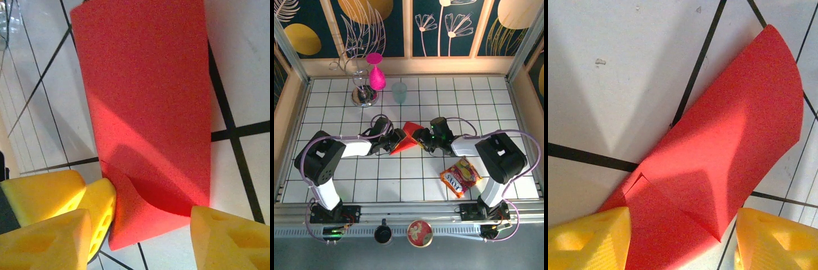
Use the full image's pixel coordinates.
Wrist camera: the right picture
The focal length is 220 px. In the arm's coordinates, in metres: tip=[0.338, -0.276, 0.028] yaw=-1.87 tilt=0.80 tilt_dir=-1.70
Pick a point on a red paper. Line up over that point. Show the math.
Red paper: pixel (725, 146)
Going straight down, the gripper lands at: (659, 202)
Offset right in the picture: about 0.040 m
Offset up in the picture: about 0.019 m
Picture right, in the arm's axes = (cos(yaw), sin(yaw)) = (cos(-1.87), sin(-1.87)) = (-0.295, -0.956)
Picture up, in the arm's axes = (-sin(yaw), cos(yaw)) = (0.956, -0.295)
Move = offset right * picture right + offset up * picture up = 0.040 * (-0.295, -0.956) + 0.019 * (0.956, -0.295) = (0.006, -0.044) m
Target = tip + move = (0.338, -0.276) + (0.006, -0.044) = (0.344, -0.320) m
Length of the move = sqrt(0.006^2 + (-0.044)^2) = 0.044 m
Already lined up (within 0.02 m)? 0.044 >= 0.02, so no
